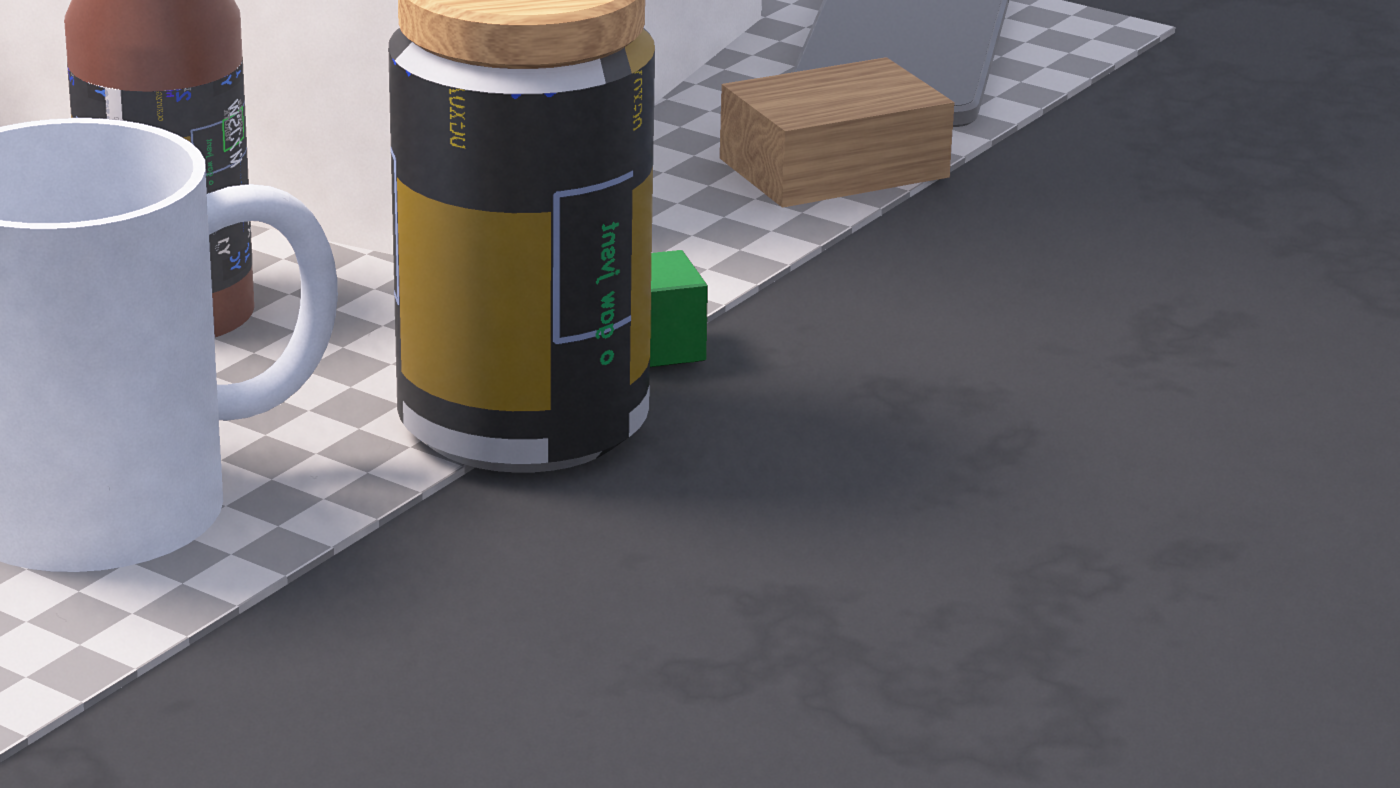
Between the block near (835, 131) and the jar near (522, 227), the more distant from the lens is the block.
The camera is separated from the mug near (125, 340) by 79 cm.
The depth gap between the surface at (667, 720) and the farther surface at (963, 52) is 39 cm.
